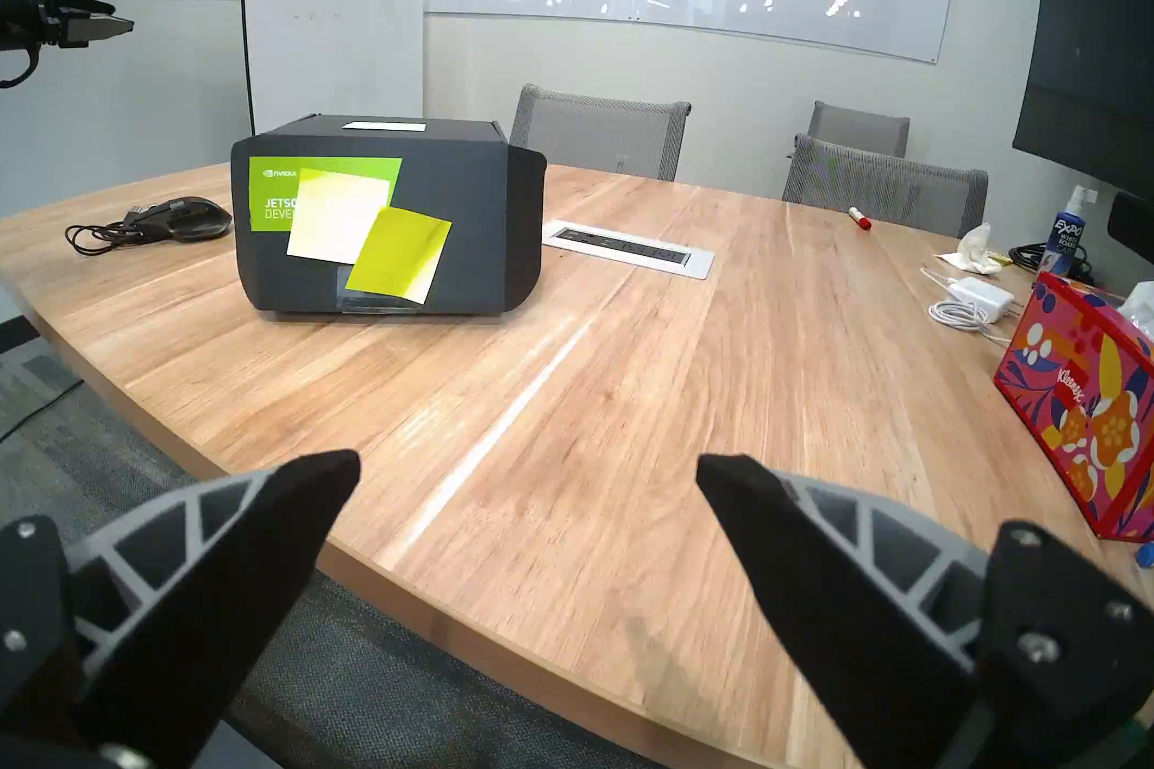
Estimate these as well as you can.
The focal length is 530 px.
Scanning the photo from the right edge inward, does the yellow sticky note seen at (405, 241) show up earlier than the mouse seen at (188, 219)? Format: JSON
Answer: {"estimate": "yes"}
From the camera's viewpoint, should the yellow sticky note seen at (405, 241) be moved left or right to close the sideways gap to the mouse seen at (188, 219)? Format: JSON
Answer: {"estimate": "left"}
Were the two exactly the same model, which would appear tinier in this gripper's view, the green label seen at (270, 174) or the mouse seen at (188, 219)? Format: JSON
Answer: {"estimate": "the mouse"}
